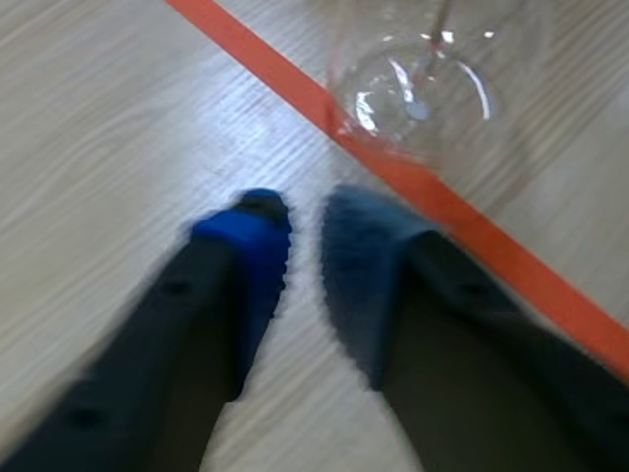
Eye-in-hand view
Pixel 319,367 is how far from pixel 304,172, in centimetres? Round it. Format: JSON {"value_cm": 9}
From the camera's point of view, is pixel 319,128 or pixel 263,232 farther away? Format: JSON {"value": "pixel 319,128"}
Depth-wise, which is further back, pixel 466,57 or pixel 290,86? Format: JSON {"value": "pixel 290,86"}
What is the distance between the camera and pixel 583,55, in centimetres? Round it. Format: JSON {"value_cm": 36}
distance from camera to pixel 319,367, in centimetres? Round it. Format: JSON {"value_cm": 28}
